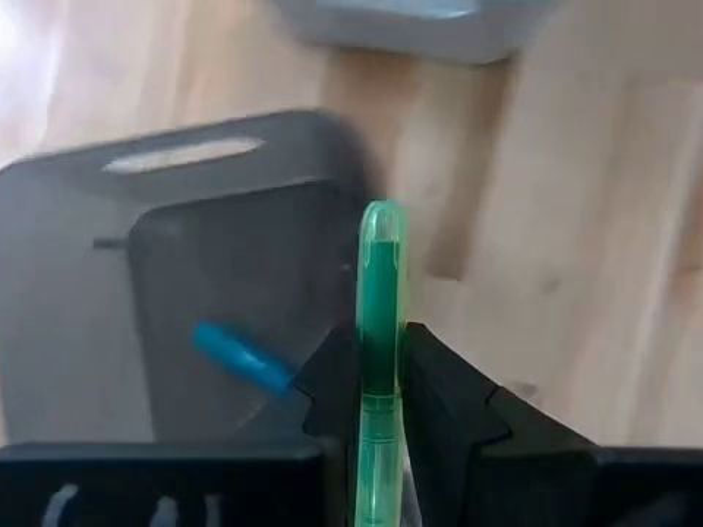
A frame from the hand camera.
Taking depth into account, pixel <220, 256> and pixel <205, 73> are 91 mm apart.
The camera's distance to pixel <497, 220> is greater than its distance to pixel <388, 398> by 126 mm.
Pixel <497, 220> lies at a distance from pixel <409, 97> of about 72 mm.
